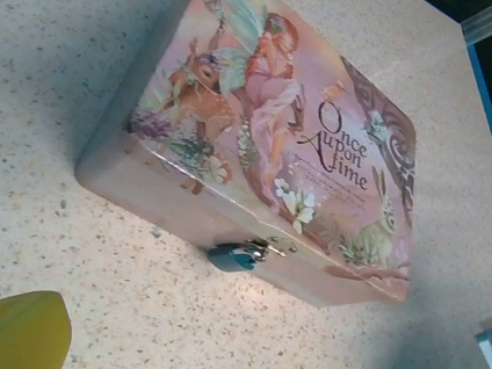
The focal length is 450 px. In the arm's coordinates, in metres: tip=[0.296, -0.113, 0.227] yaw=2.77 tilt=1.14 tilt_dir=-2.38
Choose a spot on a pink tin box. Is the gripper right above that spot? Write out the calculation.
Pink tin box: at (243, 138)
Where the gripper would land: (9, 356)
Gap right in the image: about 0.078 m
Gap up in the image: about 0.125 m
Image right, in the arm's axes = (cos(yaw), sin(yaw)) = (cos(2.77), sin(2.77)) = (-0.932, 0.363)
Image up, in the arm's axes = (-sin(yaw), cos(yaw)) = (-0.363, -0.932)
Move = gap right * image right + gap up * image up = 0.078 * (-0.932, 0.363) + 0.125 * (-0.363, -0.932) = (-0.118, -0.088) m
New position = tip + move = (0.296, -0.113) + (-0.118, -0.088) = (0.178, -0.201) m
Distance to move = sqrt((-0.118)^2 + (-0.088)^2) = 0.147 m
Lined up (within 0.02 m)? 0.147 >= 0.02, so no
